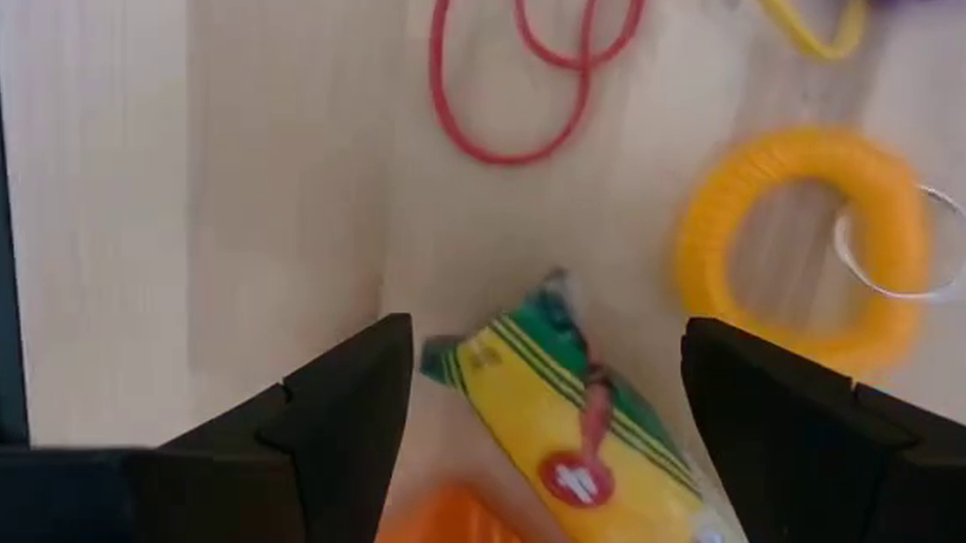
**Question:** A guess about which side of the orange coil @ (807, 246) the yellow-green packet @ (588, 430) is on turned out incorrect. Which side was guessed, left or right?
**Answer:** right

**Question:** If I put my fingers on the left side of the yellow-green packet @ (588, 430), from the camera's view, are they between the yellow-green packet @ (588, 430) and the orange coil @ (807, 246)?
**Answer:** no

